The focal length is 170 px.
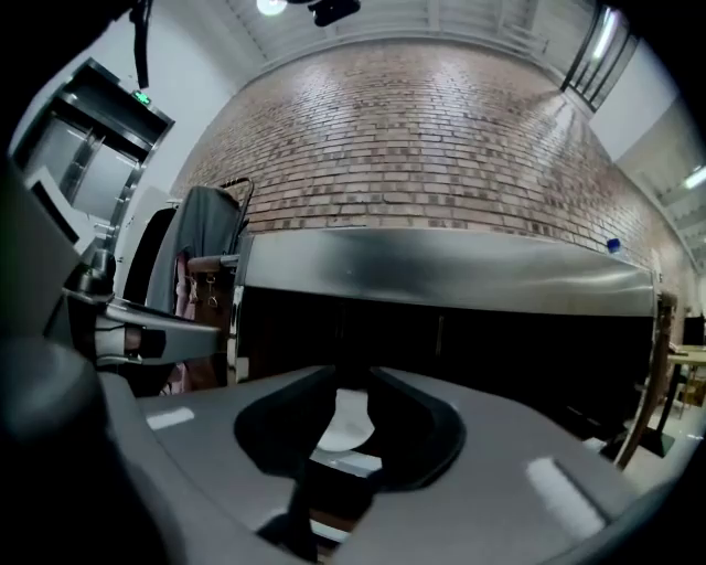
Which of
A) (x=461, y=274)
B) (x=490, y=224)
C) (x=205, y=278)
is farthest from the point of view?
(x=490, y=224)

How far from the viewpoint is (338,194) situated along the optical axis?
2.434ft

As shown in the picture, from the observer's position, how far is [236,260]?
25.2cm

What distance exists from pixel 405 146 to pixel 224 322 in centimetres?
103.5

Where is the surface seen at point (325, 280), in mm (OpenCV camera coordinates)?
(-32, -1, 179)

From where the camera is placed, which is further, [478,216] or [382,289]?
[478,216]

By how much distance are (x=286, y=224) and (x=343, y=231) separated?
2.397 ft

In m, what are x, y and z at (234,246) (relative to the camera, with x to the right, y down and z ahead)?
(-0.475, -0.139, 0.566)

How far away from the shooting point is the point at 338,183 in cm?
75.2

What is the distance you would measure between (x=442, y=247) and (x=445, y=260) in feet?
0.043

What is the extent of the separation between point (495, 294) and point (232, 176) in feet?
5.337

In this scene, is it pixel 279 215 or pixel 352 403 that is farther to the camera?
pixel 279 215

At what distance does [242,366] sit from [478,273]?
33.2 centimetres

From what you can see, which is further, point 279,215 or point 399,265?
point 279,215

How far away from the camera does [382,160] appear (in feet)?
2.362

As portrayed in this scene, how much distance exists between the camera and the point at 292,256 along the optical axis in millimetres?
197

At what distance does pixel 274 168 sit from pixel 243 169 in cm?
35.6

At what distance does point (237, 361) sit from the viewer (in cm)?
20.7

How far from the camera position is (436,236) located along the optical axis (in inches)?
5.88

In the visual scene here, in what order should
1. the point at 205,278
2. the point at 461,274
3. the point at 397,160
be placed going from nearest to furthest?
1. the point at 461,274
2. the point at 205,278
3. the point at 397,160

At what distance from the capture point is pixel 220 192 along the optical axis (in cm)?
53.6

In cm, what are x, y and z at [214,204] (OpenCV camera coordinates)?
(-57.2, -31.5, 52.3)

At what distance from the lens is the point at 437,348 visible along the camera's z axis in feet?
1.648
